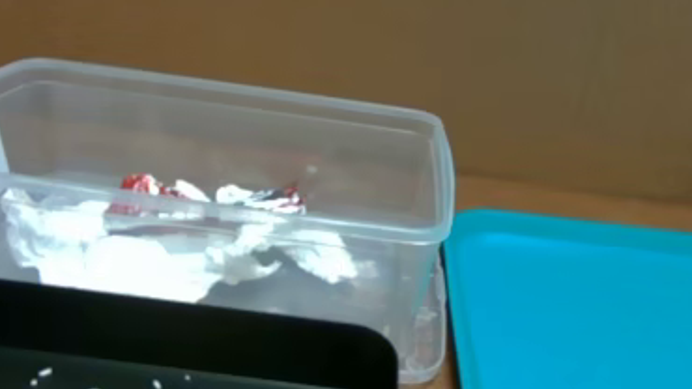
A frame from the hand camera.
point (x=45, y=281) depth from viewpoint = 351 mm
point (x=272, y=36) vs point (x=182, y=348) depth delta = 259 mm
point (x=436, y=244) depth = 303 mm
